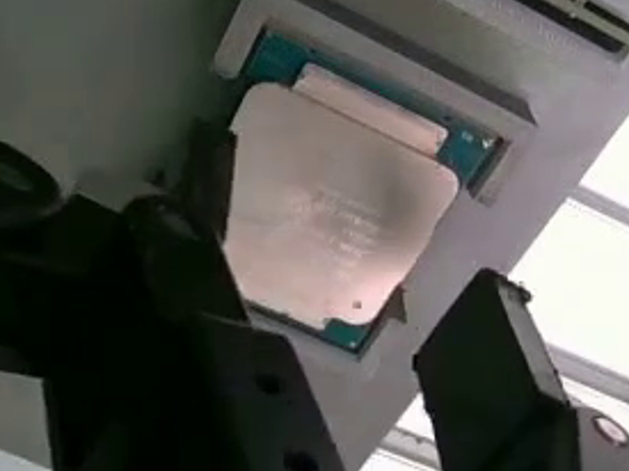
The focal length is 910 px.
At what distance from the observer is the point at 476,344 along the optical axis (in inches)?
5.59

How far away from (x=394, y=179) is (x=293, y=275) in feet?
0.092

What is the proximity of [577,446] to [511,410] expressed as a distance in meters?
0.016

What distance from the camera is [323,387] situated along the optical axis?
0.679 ft

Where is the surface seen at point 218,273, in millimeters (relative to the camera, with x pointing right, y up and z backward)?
(-11, -5, -107)

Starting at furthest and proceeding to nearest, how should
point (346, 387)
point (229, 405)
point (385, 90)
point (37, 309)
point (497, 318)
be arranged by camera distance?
point (346, 387)
point (385, 90)
point (497, 318)
point (37, 309)
point (229, 405)

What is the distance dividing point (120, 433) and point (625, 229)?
13.4 centimetres

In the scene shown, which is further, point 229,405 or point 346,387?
point 346,387

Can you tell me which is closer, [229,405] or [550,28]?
[229,405]

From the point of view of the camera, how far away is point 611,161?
0.186 metres

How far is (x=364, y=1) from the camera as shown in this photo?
16.5 centimetres

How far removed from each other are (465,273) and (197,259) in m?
0.096

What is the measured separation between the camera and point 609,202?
0.191m

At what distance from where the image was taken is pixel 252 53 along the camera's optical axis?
0.158 meters

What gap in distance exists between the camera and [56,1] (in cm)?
16.6

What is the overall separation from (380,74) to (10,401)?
0.390 feet

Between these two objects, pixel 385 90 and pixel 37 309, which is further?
pixel 385 90

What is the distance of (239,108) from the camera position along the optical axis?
16.1cm

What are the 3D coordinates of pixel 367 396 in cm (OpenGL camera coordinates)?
(1.2, -3.7, -20.9)

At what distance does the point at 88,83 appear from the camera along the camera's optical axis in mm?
173

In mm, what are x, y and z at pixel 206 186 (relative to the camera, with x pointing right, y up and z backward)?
(-15, 7, -128)

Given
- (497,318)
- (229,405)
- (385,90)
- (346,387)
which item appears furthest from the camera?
(346,387)
